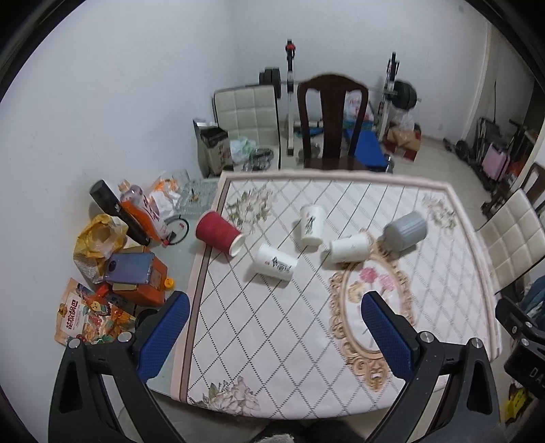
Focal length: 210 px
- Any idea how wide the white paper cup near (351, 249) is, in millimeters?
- approx. 57 millimeters
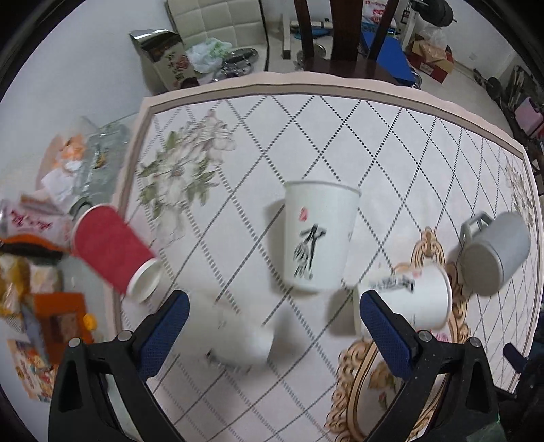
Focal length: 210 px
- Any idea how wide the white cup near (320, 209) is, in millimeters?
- approx. 55 millimeters
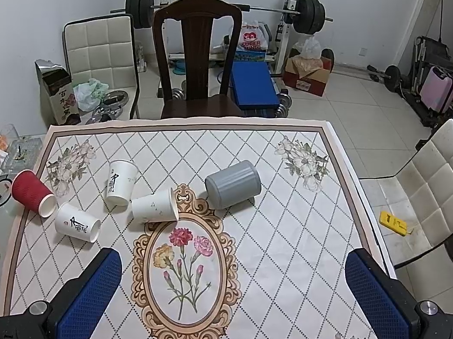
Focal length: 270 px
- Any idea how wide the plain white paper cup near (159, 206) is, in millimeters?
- approx. 55 millimeters
